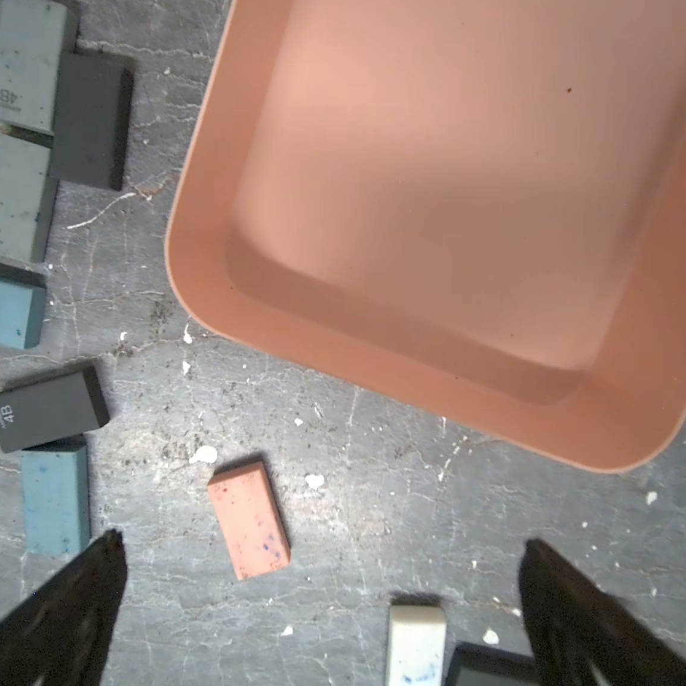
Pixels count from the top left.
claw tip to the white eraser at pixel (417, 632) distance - 12.7cm
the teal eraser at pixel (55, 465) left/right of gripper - left
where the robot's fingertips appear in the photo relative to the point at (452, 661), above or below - above
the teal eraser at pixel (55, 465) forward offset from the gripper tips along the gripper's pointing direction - 6.7cm
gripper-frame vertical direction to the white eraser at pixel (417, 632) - down
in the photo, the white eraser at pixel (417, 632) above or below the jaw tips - below
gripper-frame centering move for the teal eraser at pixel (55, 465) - left: 11.9cm, then down: 3.9cm
